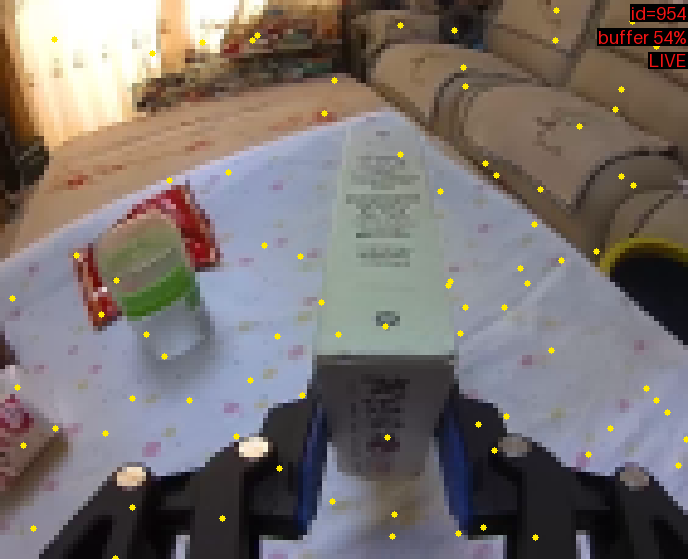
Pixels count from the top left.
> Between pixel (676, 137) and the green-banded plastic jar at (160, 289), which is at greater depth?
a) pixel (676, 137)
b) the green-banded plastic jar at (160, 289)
a
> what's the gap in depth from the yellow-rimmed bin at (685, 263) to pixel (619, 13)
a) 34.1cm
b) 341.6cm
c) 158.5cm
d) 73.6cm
d
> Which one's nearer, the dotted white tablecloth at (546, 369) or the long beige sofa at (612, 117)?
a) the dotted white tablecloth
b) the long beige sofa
a
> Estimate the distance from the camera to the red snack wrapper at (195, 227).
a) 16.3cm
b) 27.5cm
b
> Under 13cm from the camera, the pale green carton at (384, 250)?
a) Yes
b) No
a
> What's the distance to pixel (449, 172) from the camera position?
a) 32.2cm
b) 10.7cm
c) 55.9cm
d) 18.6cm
a
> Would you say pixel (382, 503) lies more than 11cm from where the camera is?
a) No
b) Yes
b
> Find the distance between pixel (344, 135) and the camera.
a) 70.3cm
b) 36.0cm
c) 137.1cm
b
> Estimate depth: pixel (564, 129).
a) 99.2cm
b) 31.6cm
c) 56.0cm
a
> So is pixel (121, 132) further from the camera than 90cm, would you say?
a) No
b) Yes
b
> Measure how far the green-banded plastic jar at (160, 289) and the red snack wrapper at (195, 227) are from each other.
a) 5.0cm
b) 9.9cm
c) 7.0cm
b
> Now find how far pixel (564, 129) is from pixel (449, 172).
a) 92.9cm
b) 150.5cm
a
